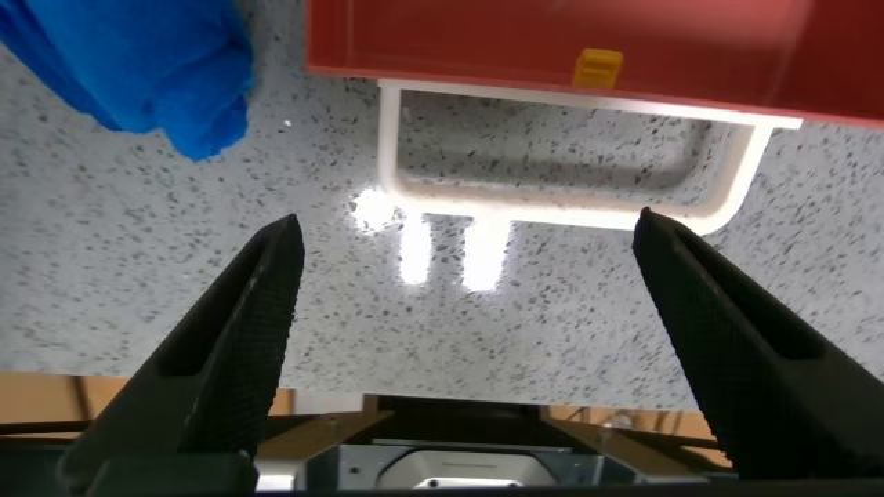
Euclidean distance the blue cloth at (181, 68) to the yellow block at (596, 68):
14 cm
